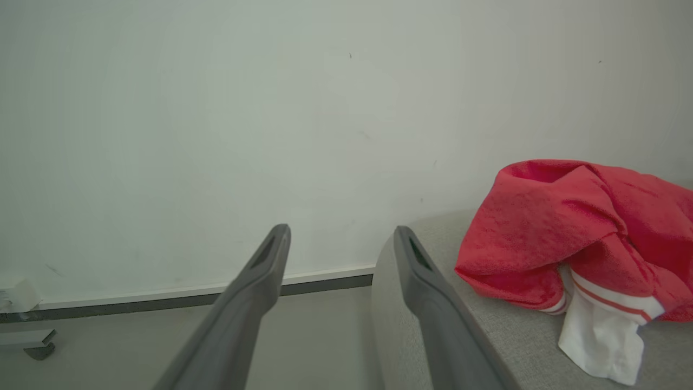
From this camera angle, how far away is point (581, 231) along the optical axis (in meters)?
0.173

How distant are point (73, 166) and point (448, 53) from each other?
853 mm

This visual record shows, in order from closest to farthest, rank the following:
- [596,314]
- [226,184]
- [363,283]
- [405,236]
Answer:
[405,236]
[596,314]
[226,184]
[363,283]

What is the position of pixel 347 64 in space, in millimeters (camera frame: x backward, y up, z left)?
(-524, 303, -6)

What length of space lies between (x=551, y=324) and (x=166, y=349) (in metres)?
0.798

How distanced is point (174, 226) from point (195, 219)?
62 millimetres

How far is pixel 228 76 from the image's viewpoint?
524 mm

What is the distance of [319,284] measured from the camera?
2.483ft

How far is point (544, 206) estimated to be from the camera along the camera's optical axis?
0.638 ft

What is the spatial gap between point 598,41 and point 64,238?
1329mm

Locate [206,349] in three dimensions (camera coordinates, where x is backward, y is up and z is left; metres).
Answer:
(-0.060, -0.030, 0.032)

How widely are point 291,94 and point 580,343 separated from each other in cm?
57.1

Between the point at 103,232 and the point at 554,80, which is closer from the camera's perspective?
the point at 554,80

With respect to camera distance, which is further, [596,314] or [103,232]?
[103,232]

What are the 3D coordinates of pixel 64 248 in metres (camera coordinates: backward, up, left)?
(-0.674, -0.086, 0.742)

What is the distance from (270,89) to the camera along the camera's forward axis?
539 millimetres

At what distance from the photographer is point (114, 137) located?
0.562 m

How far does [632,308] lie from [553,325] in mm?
63

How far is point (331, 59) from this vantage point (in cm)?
51.9

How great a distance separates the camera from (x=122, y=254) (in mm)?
692

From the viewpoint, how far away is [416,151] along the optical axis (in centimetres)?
60.9

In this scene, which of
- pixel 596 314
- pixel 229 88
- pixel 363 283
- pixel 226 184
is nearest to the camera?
pixel 596 314

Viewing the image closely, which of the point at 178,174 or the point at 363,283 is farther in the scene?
the point at 363,283
